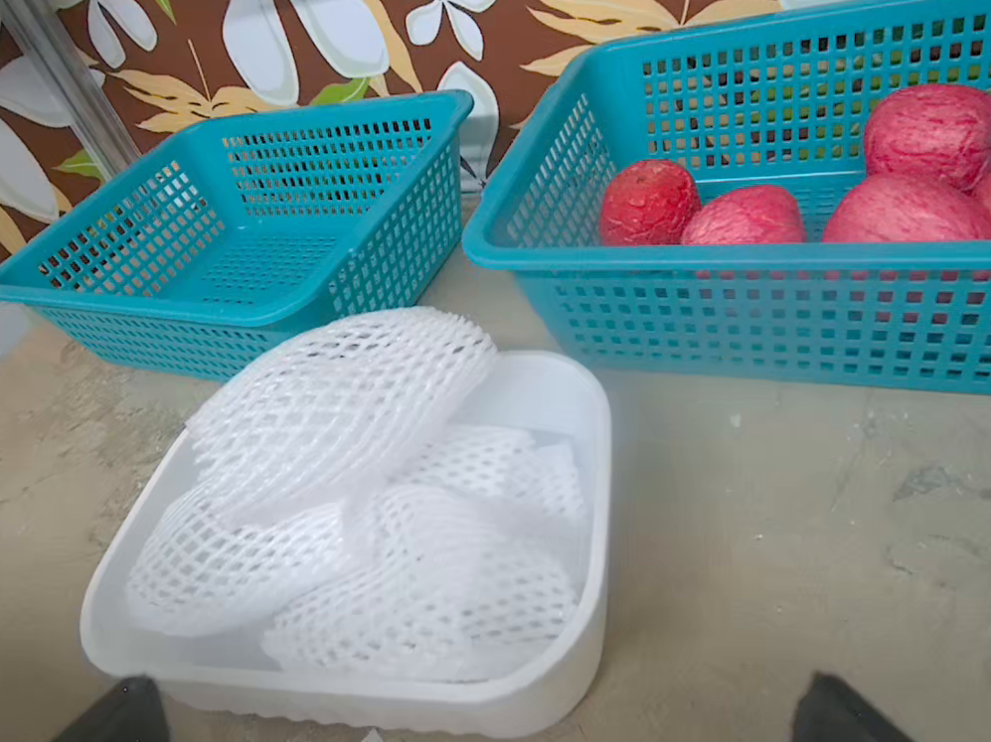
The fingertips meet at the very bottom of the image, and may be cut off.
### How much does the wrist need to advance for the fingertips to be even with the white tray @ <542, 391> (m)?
about 0.232 m

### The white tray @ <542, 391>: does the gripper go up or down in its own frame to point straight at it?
down

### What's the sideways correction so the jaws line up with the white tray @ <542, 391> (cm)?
right by 3.2 cm

